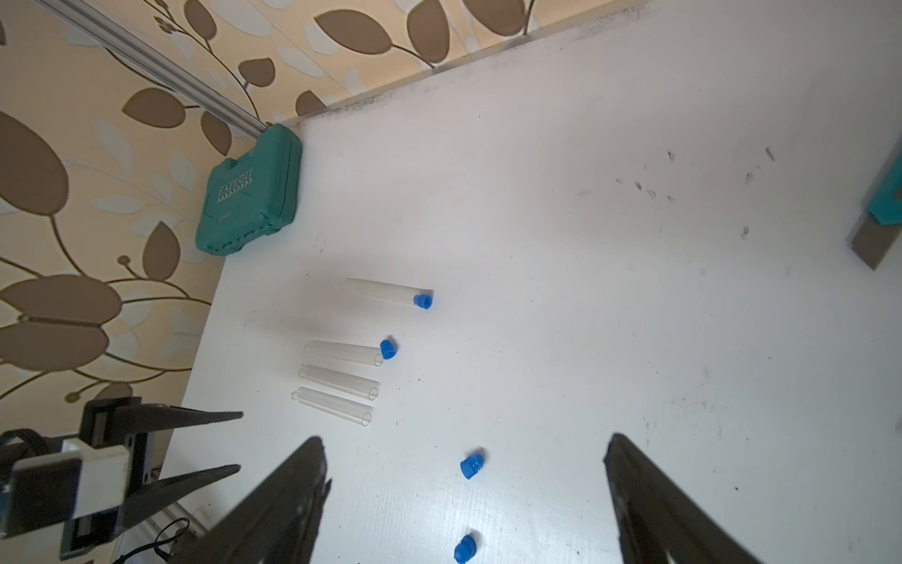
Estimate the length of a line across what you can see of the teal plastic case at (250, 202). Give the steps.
True size ≈ 22.6 cm
Edges: (240, 249), (266, 130)
Size in the image = √((266 - 240)² + (249 - 130)²) = 122 px
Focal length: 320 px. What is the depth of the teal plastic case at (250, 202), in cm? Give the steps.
Distance from the camera = focal length · true size / size in the image = 320 · 22.6 / 122 = 59.3 cm
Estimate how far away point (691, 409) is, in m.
0.25
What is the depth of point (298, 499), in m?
0.08
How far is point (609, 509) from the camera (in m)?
0.26
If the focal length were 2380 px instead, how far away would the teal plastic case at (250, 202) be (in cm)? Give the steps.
Distance from the camera = focal length · true size / size in the image = 2380 · 22.6 / 122 = 440.9 cm
